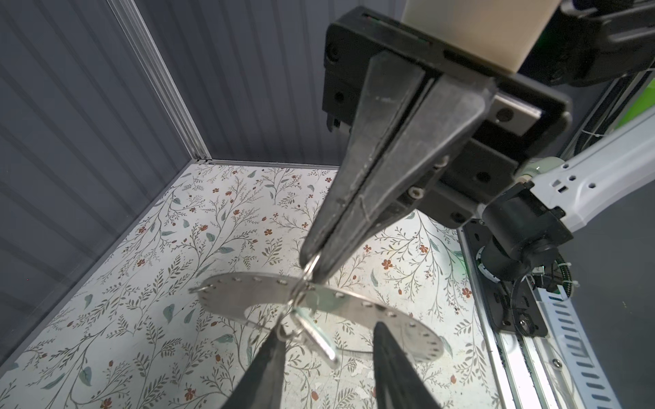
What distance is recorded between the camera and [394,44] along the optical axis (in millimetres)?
91

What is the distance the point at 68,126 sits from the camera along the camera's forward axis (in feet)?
1.424

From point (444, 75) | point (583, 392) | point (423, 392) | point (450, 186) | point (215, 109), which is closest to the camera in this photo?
point (423, 392)

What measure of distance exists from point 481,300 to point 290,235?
350 millimetres

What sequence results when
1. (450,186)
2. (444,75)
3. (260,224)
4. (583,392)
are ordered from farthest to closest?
1. (260,224)
2. (583,392)
3. (450,186)
4. (444,75)

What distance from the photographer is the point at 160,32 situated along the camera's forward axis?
53.4 centimetres

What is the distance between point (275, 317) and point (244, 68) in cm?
52.2

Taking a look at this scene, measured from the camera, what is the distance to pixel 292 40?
0.493m

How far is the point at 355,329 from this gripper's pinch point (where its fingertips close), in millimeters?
289

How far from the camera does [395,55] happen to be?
3.49 inches

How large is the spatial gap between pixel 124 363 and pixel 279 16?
0.629 metres

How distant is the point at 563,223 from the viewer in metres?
0.271

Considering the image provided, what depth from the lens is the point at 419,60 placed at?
0.087m

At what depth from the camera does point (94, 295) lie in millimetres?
420

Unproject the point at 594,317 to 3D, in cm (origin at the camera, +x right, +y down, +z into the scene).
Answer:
(38.9, 15.4, 33.5)

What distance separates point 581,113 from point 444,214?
2.098ft

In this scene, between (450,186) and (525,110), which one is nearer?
(525,110)

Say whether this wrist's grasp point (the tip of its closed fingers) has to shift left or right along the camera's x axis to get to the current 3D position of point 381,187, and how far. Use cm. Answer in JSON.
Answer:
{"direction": "right", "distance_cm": 1.8}

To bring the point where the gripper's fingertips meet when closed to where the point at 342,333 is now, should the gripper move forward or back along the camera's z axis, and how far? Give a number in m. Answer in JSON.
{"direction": "forward", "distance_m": 0.254}

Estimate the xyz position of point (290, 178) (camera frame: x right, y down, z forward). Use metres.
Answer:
(-0.098, -0.065, 0.605)

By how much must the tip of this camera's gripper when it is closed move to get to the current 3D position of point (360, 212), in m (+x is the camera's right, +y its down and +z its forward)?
(0.011, -0.048, -0.020)

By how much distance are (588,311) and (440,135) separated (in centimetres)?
47.1

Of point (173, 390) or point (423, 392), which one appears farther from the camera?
point (173, 390)

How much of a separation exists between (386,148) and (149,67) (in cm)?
73.4

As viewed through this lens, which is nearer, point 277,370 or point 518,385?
point 277,370

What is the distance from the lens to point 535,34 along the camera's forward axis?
0.081 meters

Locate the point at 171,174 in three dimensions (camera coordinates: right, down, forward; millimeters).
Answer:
(-454, -82, 666)
